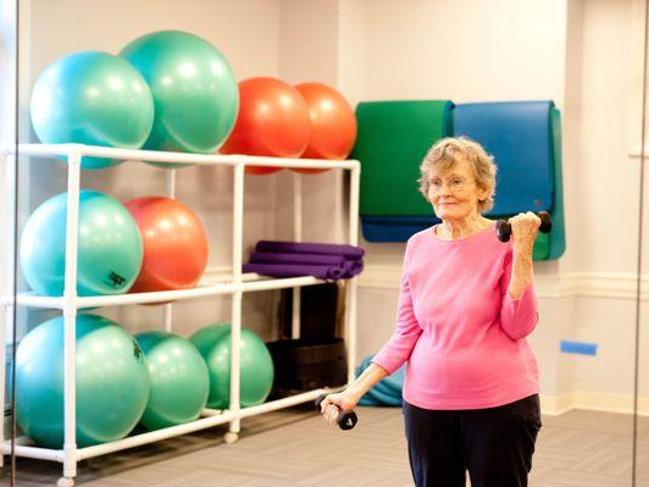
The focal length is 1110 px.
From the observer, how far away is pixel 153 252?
3938 mm

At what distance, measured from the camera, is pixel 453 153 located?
2.23 meters

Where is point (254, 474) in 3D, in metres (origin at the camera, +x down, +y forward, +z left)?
(0.80, 3.87, 0.24)

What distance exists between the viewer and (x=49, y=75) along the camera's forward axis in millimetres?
3716

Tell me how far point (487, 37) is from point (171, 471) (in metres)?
2.27

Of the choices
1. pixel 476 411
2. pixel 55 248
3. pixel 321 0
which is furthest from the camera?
pixel 321 0

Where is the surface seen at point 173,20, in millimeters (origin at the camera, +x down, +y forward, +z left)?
(-959, 4778, 647)

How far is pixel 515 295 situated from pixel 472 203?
227mm

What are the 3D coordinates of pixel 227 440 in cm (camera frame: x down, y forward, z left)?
(77, 435, 38)

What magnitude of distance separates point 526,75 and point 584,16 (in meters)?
0.38

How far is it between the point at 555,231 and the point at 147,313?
173cm

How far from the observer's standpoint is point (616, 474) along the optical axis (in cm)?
366

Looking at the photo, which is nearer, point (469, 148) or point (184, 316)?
point (469, 148)

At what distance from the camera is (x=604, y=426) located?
4085 millimetres

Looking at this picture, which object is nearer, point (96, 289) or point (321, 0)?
point (96, 289)

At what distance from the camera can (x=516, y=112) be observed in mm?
4694

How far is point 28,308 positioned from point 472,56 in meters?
2.19

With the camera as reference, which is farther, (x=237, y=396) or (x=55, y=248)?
(x=237, y=396)

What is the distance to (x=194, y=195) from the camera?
15.9 feet

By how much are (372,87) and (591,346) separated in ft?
5.13

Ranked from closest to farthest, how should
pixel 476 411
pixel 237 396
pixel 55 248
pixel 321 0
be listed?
pixel 476 411
pixel 55 248
pixel 237 396
pixel 321 0

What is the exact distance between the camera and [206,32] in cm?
498

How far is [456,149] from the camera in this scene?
223 cm
